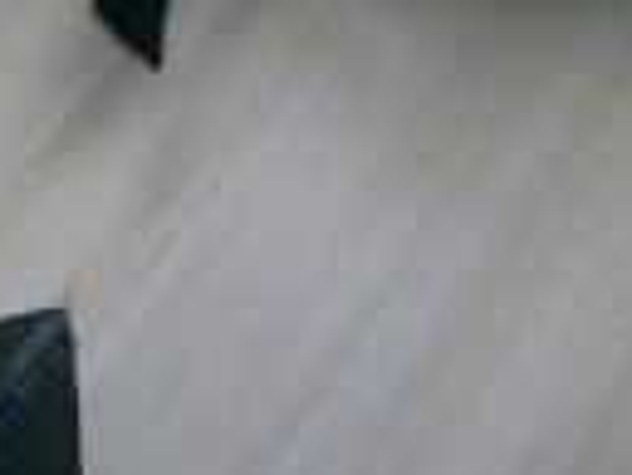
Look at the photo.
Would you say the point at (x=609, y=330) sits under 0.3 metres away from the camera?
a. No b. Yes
b.
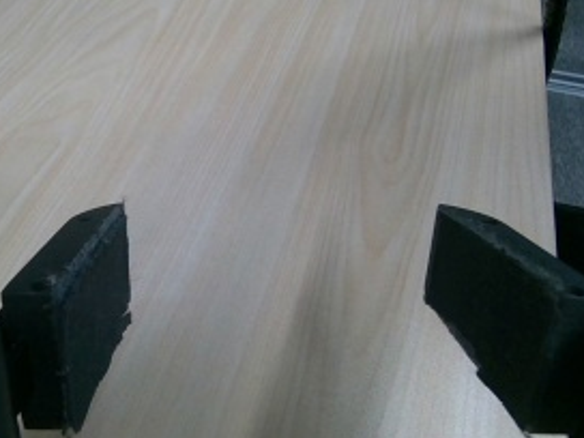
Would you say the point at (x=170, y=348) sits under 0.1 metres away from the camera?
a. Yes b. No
b.
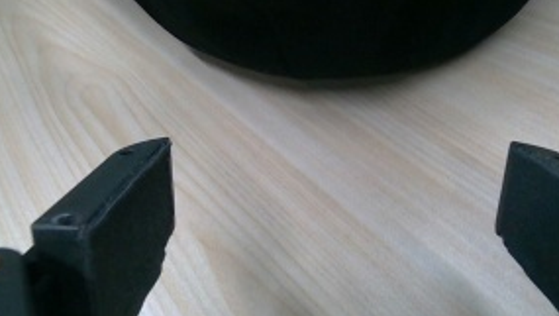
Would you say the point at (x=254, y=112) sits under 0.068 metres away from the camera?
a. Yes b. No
b.
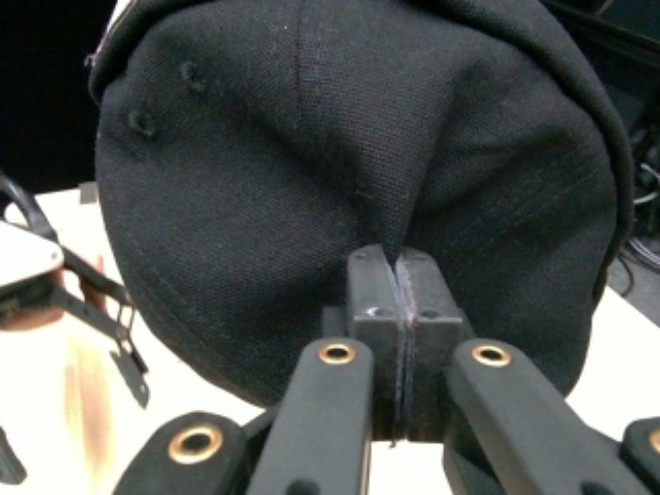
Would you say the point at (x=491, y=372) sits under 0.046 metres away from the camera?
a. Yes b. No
b.
